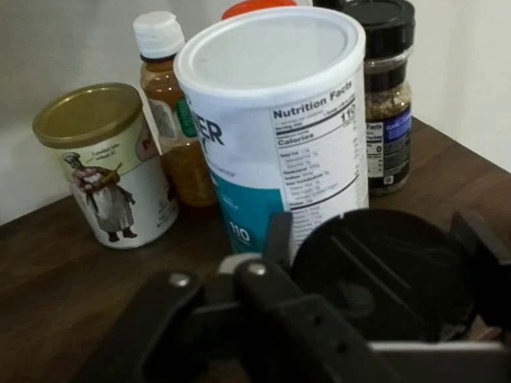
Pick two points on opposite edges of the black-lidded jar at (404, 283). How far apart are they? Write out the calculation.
True size ≈ 5.4 cm
Edges: (325, 222), (466, 332)
Size in the image = √((466 - 325)² + (332 - 222)²) = 179 px
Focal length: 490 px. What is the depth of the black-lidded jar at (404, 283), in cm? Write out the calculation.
Distance from the camera = focal length · true size / size in the image = 490 · 5.4 / 179 = 14.8 cm
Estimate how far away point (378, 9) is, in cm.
30.2
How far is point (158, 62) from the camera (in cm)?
31.1
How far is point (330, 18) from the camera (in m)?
0.28
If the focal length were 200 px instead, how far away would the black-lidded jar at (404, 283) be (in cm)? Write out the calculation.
Distance from the camera = focal length · true size / size in the image = 200 · 5.4 / 179 = 6.0 cm
